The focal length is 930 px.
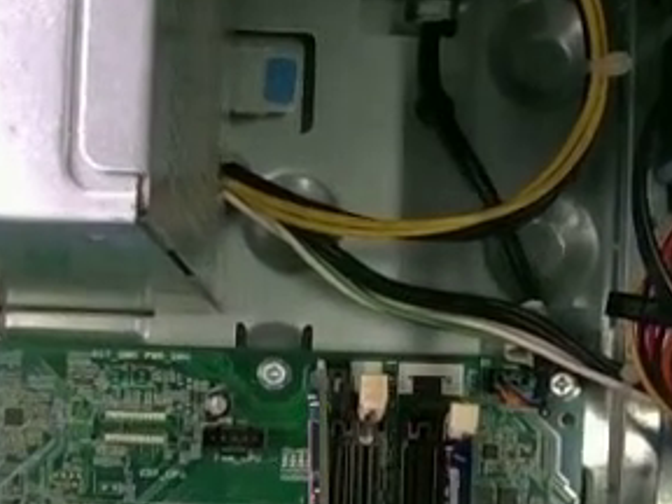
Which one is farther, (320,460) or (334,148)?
(334,148)

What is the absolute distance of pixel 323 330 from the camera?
24.1cm

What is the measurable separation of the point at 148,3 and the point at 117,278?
0.232ft

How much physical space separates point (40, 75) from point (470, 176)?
0.169 metres

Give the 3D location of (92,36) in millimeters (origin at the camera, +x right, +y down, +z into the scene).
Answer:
(-24, -21, 93)

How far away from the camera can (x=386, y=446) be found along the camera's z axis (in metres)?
0.224

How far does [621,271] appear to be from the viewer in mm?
246

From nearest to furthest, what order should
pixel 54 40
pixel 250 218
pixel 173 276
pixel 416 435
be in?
pixel 54 40, pixel 173 276, pixel 416 435, pixel 250 218

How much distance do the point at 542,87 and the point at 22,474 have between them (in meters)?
0.168

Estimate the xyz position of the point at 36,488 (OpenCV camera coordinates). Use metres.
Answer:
(-0.075, 0.059, 0.222)

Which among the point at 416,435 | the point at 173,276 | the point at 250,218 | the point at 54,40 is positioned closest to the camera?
the point at 54,40

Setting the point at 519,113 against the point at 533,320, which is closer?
the point at 533,320

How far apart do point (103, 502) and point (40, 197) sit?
15.1 centimetres

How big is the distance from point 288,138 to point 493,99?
0.055 meters

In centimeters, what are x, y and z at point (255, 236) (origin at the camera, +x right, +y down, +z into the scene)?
(-2.1, -0.4, 24.2)

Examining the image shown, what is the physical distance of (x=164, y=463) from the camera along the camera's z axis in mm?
225

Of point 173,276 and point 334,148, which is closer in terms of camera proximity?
point 173,276

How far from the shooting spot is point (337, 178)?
0.813ft

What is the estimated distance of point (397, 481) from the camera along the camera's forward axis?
0.731 ft

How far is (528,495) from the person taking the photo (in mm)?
230

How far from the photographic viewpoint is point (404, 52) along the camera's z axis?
254 mm

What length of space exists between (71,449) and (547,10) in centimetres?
16.8

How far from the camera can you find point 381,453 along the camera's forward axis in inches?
8.82
